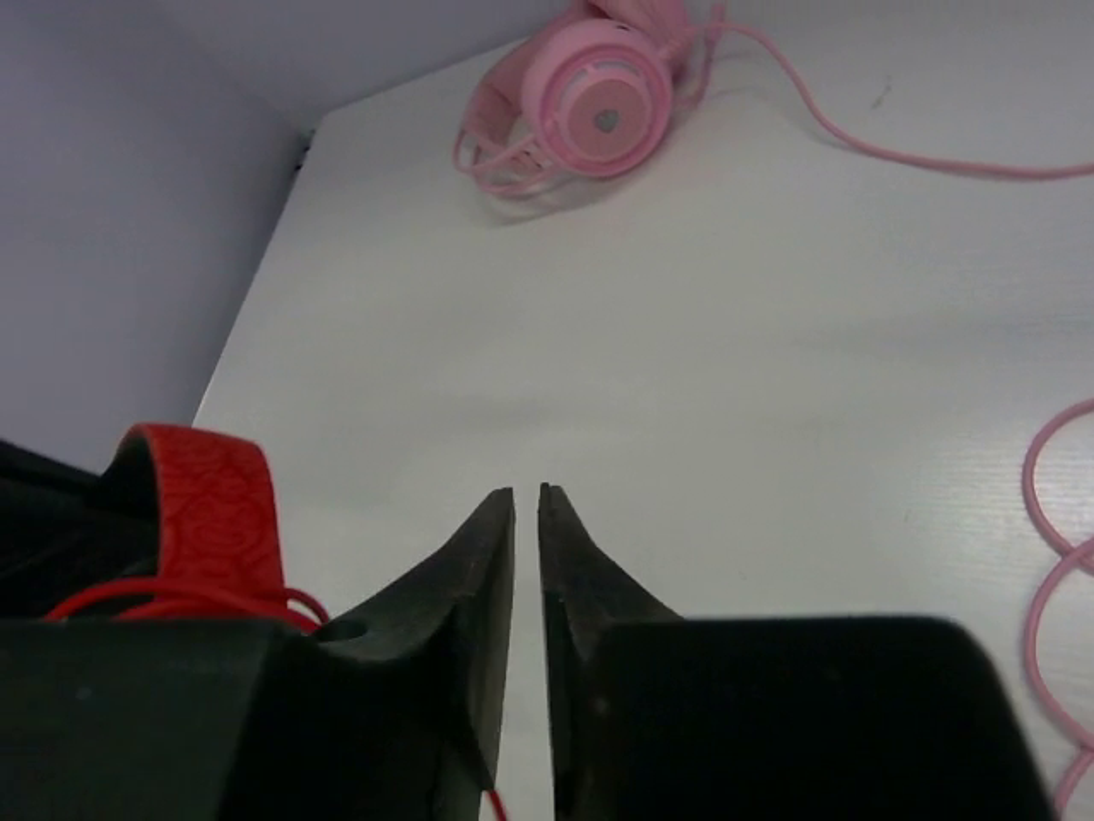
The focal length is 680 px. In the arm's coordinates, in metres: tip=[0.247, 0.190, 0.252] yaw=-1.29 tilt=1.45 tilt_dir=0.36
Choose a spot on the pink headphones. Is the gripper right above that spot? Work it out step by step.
Pink headphones: pixel (590, 84)
Where the gripper would land: (803, 671)
Error right in the image ≈ -0.040 m
Error up in the image ≈ 0.354 m
Image right, in the arm's axes = (cos(yaw), sin(yaw)) = (cos(-1.29), sin(-1.29)) = (0.277, -0.961)
Image up, in the arm's axes = (-sin(yaw), cos(yaw)) = (0.961, 0.277)
Move = error right × image right + error up × image up = -0.040 × (0.277, -0.961) + 0.354 × (0.961, 0.277) = (0.329, 0.136) m
Goal = tip + move = (0.247, 0.190) + (0.329, 0.136) = (0.576, 0.326) m
Distance to move = √(0.329² + 0.136²) = 0.356 m
Lined up (within 0.02 m)? 0.356 ≥ 0.02, so no
